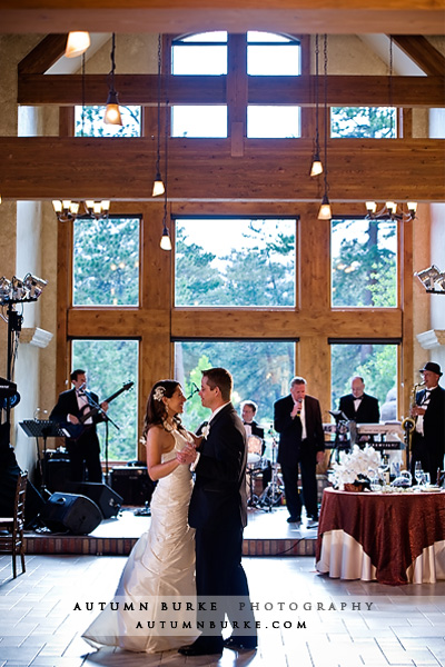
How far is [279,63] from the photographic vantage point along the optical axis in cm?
1423

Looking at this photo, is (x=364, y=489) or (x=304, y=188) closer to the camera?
(x=364, y=489)

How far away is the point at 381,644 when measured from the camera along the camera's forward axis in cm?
571

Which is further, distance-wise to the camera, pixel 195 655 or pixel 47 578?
pixel 47 578

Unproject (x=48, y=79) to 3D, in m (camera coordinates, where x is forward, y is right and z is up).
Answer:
(11.81, -2.28, 3.32)

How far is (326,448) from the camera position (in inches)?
473

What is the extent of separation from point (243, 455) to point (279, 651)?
126 cm

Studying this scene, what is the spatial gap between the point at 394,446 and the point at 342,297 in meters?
3.82

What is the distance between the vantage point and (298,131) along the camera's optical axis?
46.3ft

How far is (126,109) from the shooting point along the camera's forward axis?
14.3 metres

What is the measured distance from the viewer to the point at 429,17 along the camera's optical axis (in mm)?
4336

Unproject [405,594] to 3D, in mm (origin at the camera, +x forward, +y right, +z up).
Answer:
(7285, 1475, -2103)

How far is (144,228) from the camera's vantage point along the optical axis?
14.0 metres

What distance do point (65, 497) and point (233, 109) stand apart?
16.3 feet

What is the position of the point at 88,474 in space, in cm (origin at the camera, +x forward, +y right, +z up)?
(1173, -174, -183)

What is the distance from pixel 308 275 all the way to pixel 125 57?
4486mm

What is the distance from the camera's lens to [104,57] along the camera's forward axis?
14.1 meters

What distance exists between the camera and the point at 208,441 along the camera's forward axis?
550 cm

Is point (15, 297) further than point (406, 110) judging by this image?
No

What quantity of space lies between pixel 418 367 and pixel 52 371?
5.64 metres

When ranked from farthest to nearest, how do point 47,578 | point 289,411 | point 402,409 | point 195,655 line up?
point 402,409, point 289,411, point 47,578, point 195,655

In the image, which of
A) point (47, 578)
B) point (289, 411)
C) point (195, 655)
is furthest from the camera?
point (289, 411)

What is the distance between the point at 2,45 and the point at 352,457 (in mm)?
7427
